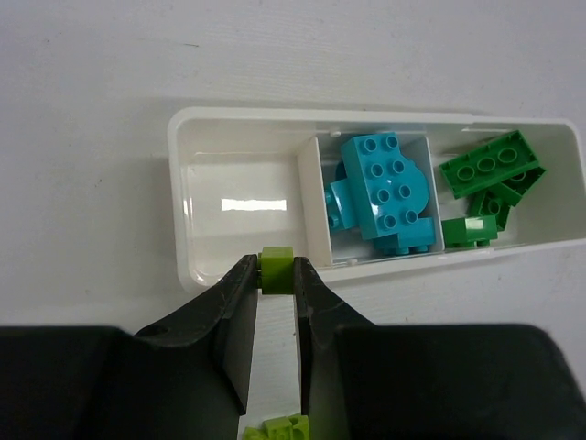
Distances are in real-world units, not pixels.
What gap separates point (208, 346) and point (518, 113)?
396mm

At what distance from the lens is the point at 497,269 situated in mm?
318

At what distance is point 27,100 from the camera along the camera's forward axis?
0.214 m

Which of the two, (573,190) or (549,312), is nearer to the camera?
(573,190)

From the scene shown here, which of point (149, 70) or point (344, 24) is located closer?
point (149, 70)

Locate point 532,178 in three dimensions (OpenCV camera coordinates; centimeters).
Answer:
(18.7, -3.7, 28.0)

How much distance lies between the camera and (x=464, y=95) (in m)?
0.330

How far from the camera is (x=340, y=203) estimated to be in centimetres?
23.1

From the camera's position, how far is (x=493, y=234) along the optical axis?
0.275 metres

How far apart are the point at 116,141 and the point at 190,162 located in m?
0.048

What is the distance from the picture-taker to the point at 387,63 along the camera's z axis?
0.305 metres

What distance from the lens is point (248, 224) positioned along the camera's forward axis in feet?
0.806

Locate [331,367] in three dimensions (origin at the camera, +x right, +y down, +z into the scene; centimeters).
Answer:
(0.4, 1.7, 4.3)

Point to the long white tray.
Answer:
(184,203)

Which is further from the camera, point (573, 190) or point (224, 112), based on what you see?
point (573, 190)

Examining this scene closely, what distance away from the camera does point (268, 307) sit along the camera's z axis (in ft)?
0.811

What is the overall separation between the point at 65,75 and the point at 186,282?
0.160 m

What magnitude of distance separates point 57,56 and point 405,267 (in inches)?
9.91
